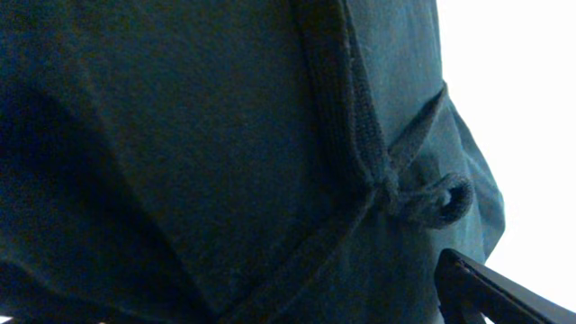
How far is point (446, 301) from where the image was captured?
0.08 metres

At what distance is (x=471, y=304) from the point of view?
0.247 feet

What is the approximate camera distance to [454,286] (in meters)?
0.08
